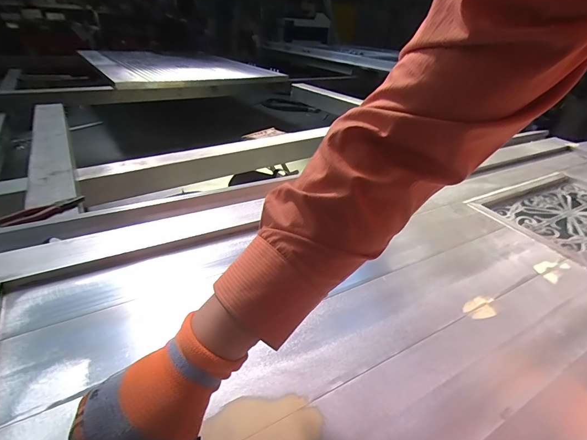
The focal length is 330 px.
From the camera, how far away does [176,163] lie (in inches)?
48.96

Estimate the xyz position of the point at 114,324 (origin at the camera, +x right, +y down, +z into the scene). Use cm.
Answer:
(-22.0, 12.9, 41.3)

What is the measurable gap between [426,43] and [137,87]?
103.22 inches

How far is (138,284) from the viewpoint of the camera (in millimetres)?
468

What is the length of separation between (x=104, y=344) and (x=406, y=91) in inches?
16.18

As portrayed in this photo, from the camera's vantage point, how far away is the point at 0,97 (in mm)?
2035

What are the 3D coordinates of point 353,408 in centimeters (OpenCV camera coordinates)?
(6.2, 19.2, 34.2)

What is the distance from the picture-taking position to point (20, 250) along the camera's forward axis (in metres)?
0.490

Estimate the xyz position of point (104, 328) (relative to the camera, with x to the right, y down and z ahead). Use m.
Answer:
(-0.229, 0.131, 0.407)

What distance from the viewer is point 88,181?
1.081 metres

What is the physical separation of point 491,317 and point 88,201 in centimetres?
116.3

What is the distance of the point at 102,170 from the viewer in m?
1.125

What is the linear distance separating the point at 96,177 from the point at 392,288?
40.66 inches

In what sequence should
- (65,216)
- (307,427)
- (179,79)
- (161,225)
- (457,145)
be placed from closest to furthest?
(457,145), (307,427), (161,225), (65,216), (179,79)

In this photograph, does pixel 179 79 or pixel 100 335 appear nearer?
pixel 100 335

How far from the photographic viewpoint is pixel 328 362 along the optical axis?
38.3 cm

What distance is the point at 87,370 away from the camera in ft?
1.168

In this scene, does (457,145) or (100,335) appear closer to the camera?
(457,145)

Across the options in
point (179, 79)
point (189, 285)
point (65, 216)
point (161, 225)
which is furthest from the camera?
point (179, 79)

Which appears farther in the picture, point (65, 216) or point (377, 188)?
point (65, 216)

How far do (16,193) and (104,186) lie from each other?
0.231m

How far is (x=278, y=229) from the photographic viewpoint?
27.0 centimetres

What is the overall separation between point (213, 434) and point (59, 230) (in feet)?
1.368
